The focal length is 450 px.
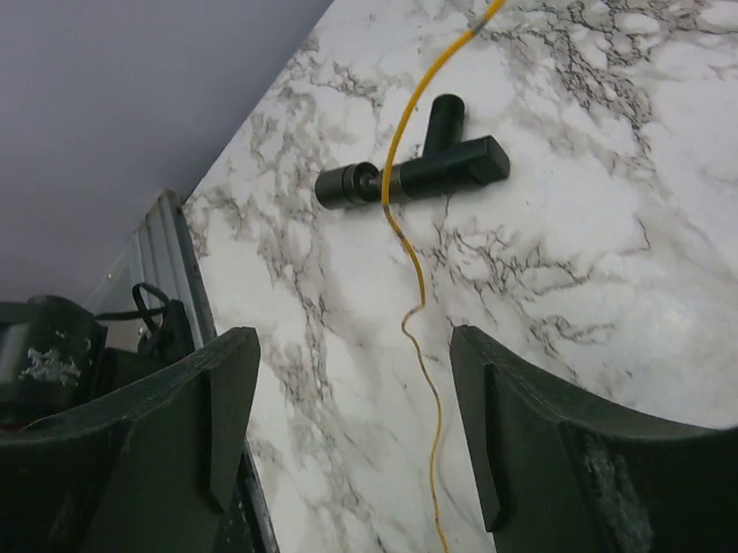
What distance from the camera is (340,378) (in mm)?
273

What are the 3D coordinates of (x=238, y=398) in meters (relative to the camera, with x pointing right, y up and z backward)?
(-0.036, -0.032, -0.122)

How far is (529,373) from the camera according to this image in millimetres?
99

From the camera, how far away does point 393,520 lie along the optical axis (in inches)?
8.64

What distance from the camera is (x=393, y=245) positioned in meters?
0.281

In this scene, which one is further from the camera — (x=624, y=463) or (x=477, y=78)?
(x=477, y=78)

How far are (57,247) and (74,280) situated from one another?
57 mm

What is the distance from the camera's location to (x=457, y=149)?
0.791ft

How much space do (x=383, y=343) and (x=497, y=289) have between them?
7.3 cm

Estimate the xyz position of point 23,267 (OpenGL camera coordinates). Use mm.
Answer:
(-429, 14, -551)

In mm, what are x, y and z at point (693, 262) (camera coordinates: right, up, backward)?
(126, 7, -175)

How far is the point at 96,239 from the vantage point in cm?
56.5

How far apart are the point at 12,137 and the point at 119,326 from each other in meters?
0.222

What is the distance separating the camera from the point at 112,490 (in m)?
0.064

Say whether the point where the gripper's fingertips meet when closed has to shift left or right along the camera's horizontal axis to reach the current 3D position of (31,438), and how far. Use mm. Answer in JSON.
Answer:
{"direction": "left", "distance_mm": 38}

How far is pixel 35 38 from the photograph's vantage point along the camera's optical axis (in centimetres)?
42.0

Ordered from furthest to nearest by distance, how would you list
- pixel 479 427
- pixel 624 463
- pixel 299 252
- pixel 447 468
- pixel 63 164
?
1. pixel 63 164
2. pixel 299 252
3. pixel 447 468
4. pixel 479 427
5. pixel 624 463

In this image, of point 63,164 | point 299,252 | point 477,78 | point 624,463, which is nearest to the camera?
point 624,463

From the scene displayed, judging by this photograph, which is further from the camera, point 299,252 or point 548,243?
point 299,252

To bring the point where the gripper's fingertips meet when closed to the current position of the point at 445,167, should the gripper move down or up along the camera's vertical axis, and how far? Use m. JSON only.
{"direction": "up", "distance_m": 0.080}

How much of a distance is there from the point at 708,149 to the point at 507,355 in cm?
14.7

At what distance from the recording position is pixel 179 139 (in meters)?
0.529

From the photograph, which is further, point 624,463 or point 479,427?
point 479,427

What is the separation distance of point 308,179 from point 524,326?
0.738 feet

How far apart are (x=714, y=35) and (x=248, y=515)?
35.4 centimetres

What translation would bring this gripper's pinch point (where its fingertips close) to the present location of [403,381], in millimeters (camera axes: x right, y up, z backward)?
(23, -36, -95)

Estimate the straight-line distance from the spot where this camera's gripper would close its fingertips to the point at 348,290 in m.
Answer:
0.146
